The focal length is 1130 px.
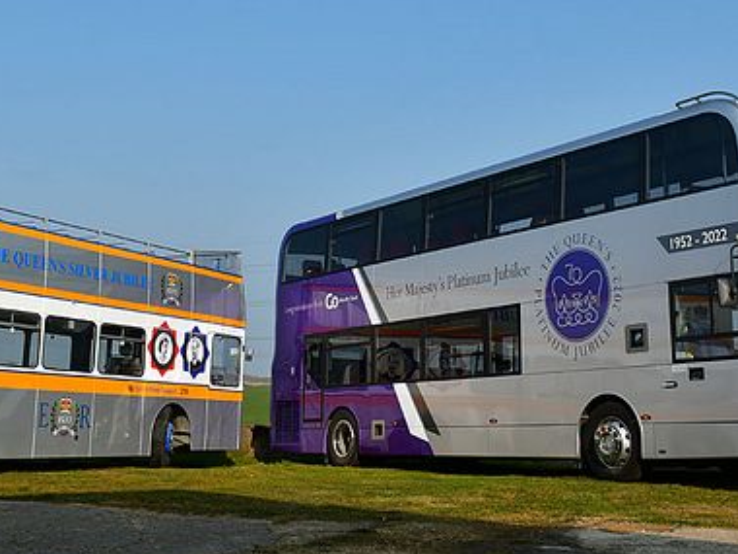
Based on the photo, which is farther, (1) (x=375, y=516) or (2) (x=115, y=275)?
(2) (x=115, y=275)

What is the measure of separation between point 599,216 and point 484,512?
554 centimetres

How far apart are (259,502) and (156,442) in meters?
7.74

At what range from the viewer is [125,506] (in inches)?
400

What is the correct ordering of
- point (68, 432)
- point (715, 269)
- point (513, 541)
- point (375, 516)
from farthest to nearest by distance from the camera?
point (68, 432)
point (715, 269)
point (375, 516)
point (513, 541)

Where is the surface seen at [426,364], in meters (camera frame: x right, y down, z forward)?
(0.88, 1.36, 17.75)

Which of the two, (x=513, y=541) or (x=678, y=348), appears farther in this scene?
(x=678, y=348)

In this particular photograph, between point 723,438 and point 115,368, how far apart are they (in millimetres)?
9055

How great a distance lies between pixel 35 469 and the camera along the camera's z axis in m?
16.9

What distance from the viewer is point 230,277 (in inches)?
809

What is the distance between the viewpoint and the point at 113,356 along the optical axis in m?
17.3

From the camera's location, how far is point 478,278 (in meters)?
16.7

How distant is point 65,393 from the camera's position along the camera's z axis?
53.3 ft

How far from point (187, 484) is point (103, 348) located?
4196mm

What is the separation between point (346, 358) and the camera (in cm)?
1945

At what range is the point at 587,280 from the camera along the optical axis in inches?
584

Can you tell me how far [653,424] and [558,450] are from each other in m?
1.78

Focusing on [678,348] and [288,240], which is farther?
[288,240]

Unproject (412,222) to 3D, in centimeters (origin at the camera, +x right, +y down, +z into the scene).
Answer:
(70, -88, 1830)

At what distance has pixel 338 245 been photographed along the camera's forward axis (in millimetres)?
19963

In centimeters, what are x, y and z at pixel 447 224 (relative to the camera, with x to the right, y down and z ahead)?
(121, -81, 1748)

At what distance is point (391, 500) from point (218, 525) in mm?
3406

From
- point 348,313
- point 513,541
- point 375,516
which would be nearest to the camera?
point 513,541
